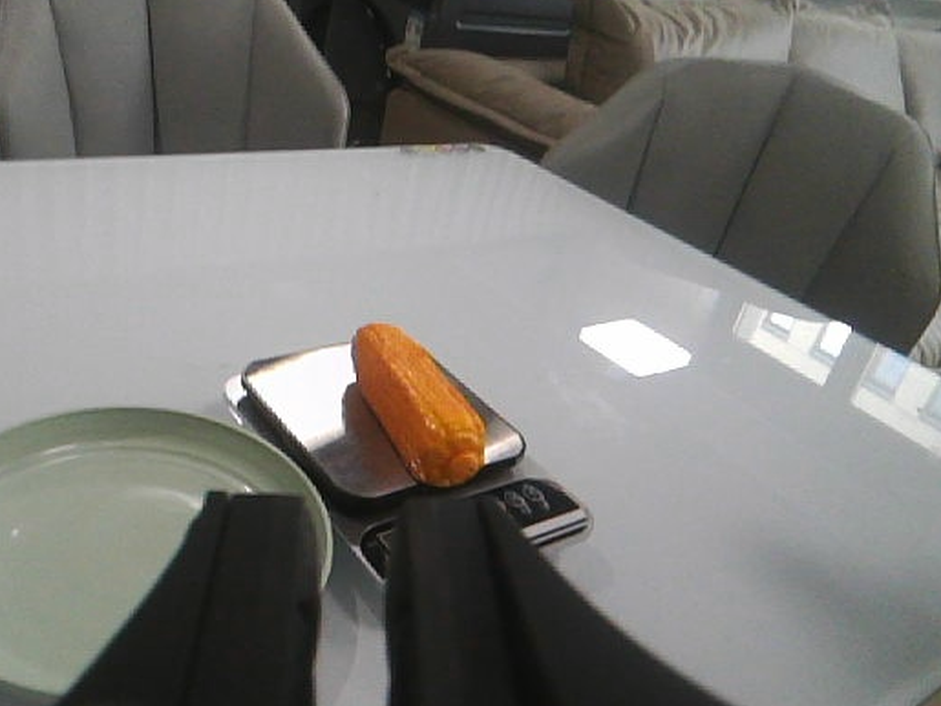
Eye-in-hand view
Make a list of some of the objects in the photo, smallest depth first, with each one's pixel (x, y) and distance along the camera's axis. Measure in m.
1. orange carrot: [437, 434], 0.472 m
2. digital kitchen scale: [309, 405], 0.533 m
3. beige cushion: [514, 101], 1.802 m

